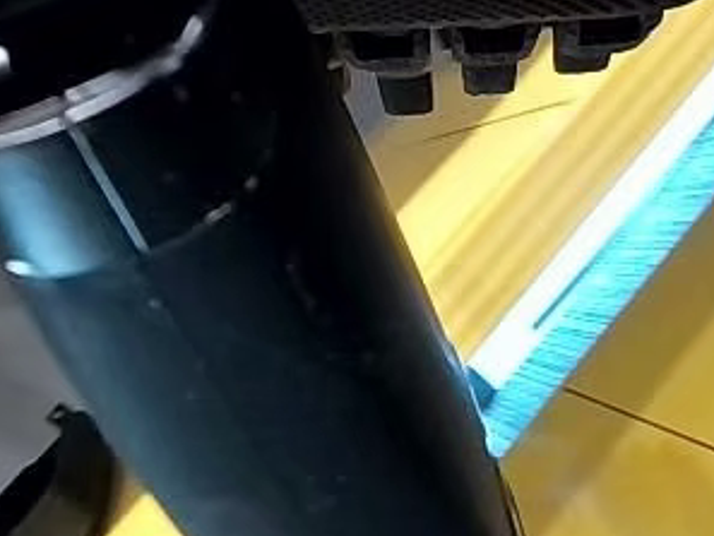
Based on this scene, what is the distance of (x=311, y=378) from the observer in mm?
59

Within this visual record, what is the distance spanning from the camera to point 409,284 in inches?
2.61

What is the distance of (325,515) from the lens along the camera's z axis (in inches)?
2.63

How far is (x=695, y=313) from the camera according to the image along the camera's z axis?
74.4 centimetres

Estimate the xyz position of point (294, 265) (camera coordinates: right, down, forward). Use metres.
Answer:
(-0.005, 0.000, 0.056)

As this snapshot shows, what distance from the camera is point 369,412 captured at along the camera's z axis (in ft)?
0.205

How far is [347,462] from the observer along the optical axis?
0.064 m

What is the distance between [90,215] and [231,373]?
0.052 feet

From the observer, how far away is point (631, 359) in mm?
782

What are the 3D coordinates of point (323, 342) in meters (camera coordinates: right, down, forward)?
(-0.003, 0.006, 0.059)

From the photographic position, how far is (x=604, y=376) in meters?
0.802

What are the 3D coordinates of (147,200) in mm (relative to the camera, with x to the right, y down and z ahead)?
(-14, -5, 52)

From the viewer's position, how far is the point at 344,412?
0.202ft

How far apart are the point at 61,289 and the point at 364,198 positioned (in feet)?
0.079
